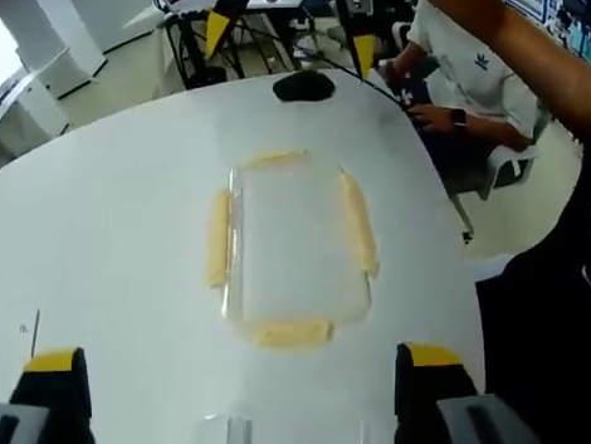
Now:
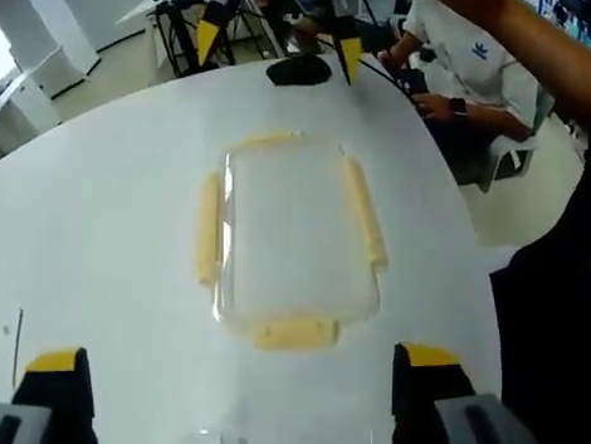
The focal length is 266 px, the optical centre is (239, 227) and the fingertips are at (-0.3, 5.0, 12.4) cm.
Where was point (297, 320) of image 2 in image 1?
[297, 323]
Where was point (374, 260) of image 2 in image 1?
[367, 270]
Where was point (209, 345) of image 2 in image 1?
[216, 344]
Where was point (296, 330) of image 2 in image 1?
[294, 331]
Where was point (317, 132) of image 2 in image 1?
[320, 149]
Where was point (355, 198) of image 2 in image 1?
[352, 213]
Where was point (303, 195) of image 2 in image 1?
[305, 209]
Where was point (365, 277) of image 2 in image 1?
[358, 285]
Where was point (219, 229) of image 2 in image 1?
[228, 240]
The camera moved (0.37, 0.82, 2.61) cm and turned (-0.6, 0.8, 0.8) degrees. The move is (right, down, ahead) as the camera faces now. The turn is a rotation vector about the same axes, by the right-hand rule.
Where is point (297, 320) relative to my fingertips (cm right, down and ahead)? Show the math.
Match in image 1: (297, 323)
Lens distortion: small
Corrected for the turn = (297, 323) rotated by (0.6, -0.8, -0.8) degrees = (294, 319)
Parallax in x = 294 - 297 = -3 px, too small to triangulate
Estimated depth: about 19.5 cm
Right of the camera: about 4.6 cm
Down from the camera: about 7.3 cm
From the fingertips = (right, down, depth) - fingertips = (4.6, 7.3, 19.5) - (-0.3, 5.0, 12.4) = (4.9, 2.3, 7.1) cm
Between the fingers? no
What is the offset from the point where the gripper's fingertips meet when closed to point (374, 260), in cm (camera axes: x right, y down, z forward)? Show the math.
Match in image 1: (367, 270)
Lens distortion: large, but it has little effect on this depth
Corrected for the turn = (367, 270) rotated by (0.6, -0.8, -0.8) degrees = (363, 265)
Parallax in x = 363 - 374 = -11 px
Pixels from centre = 363 - 239 = 124 px
Depth = (focal length * move right - pixels from centre * move ahead) / parallax = (266 * 0.37 - 124 * 2.61) / (-11) = (98.42 - 323.64) / (-11) = -225.22 / (-11) = 20.5 cm
Right of the camera: about 11.5 cm
Down from the camera: about 2.8 cm
From the fingertips = (right, down, depth) - fingertips = (11.5, 2.8, 20.5) - (-0.3, 5.0, 12.4) = (11.8, -2.2, 8.1) cm
Between the fingers? no
